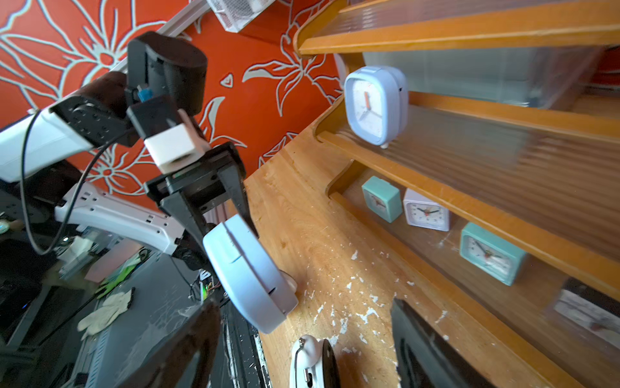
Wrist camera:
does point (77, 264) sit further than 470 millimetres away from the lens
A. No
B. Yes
B. Yes
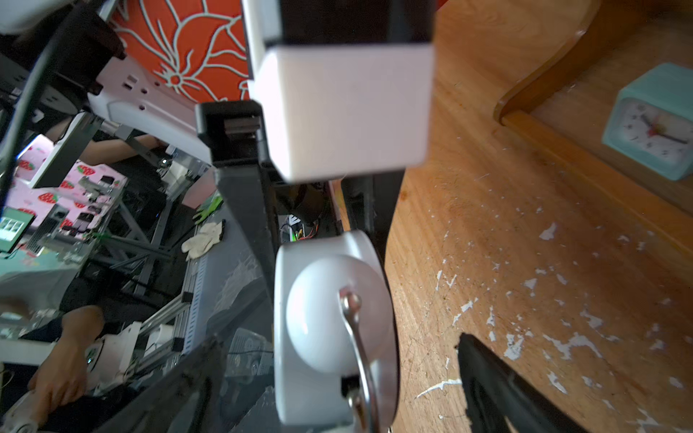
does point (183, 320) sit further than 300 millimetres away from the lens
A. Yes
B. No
A. Yes
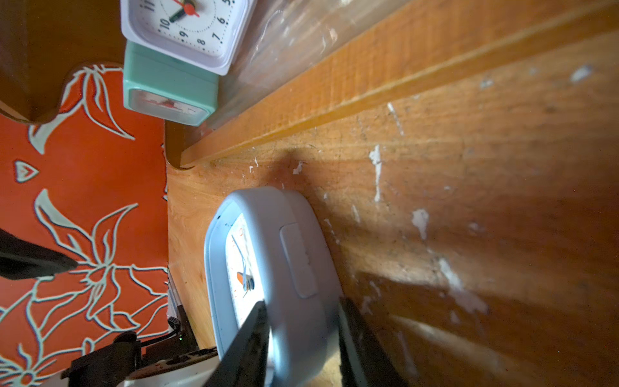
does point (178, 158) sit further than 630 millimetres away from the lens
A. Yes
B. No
B. No
